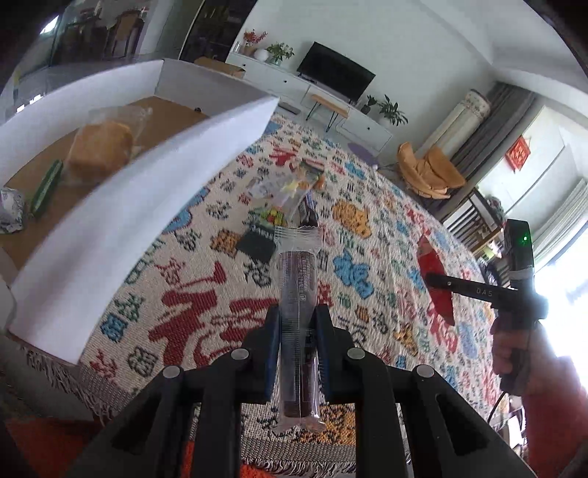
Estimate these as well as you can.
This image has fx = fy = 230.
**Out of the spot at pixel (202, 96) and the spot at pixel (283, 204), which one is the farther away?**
That would be the spot at pixel (202, 96).

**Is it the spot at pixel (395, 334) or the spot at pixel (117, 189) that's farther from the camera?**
That would be the spot at pixel (395, 334).

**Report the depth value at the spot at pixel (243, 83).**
It's roughly 0.328 meters from the lens.

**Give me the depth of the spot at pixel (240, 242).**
The spot at pixel (240, 242) sits about 0.253 meters away.

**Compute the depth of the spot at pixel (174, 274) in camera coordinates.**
Depth: 0.195 meters.

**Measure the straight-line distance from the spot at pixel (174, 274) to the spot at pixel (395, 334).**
0.290 meters

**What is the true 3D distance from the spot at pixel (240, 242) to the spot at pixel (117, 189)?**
It comes to 0.160 meters.

